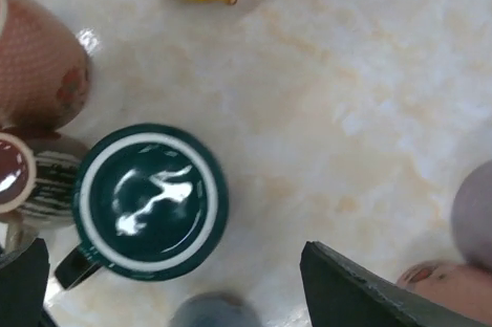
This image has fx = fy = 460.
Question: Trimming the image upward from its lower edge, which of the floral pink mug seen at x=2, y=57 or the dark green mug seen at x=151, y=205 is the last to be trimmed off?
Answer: the floral pink mug

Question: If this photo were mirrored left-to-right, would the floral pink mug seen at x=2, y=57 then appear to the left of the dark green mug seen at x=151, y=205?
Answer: no

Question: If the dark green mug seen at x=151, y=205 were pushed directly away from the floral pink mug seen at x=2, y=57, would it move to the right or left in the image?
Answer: right

